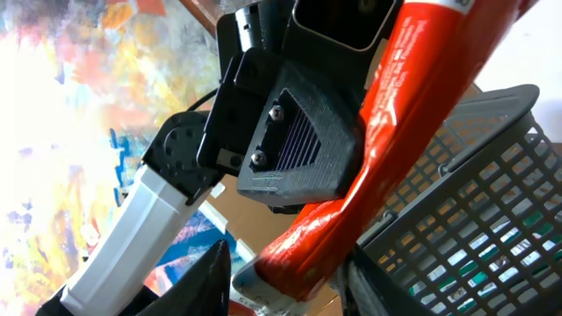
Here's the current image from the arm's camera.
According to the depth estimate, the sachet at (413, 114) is 59 millimetres from the camera.
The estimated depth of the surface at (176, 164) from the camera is 226 millimetres.
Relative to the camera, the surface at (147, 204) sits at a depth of 247 millimetres.
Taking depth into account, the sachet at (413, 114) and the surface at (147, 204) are 241 millimetres apart.
